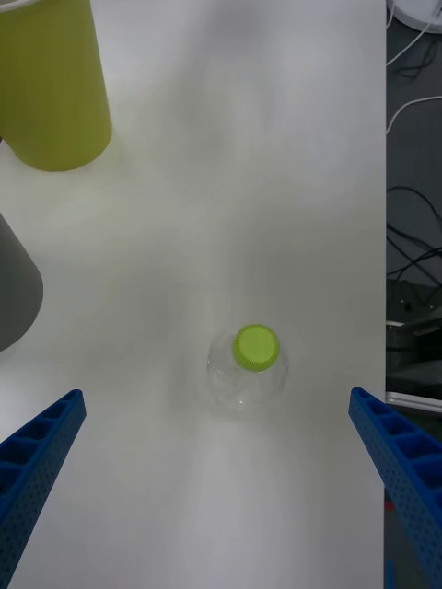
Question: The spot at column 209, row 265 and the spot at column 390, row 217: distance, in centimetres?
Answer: Just about 123.0 cm.

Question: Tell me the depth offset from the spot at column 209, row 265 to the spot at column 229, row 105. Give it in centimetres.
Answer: About 12.0 cm further away.

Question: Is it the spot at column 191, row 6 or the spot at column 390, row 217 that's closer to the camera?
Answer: It looks like the spot at column 191, row 6 is nearer.

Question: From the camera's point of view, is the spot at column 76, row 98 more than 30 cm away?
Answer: yes

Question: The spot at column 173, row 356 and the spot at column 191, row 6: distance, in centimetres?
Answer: roughly 70.9 cm

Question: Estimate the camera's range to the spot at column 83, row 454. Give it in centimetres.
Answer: 39.7 cm from the camera.

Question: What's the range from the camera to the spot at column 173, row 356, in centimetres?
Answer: 44.3 cm, roughly.

